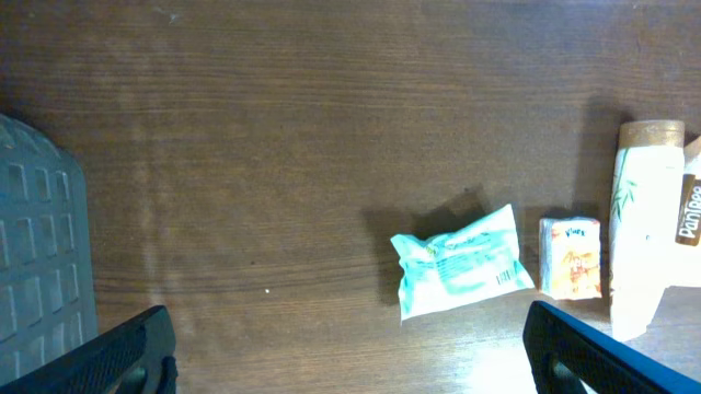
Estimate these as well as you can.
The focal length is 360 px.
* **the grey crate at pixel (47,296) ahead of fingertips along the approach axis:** 4 inches
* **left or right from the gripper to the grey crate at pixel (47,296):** Left
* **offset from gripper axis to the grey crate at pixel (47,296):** Left by 8 inches and down by 3 inches
